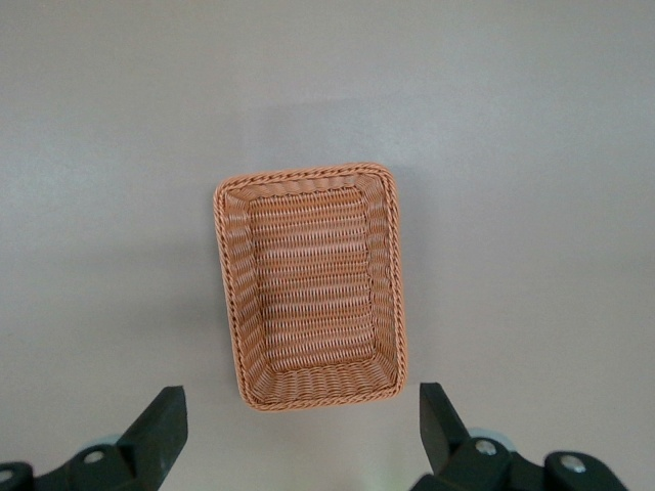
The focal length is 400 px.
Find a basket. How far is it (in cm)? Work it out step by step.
Position in the image: (308, 235)
Endpoints: (301, 169), (326, 406)
Apparent size = sqrt((326 - 301)^2 + (406 - 169)^2) = 238 px
Physical size ≈ 33.9 cm
Depth = focal length * physical size / apparent size = 400 * 33.9 / 238 = 57.0 cm
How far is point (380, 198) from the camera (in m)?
0.539
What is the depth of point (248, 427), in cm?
65.0
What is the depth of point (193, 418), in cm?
64.5
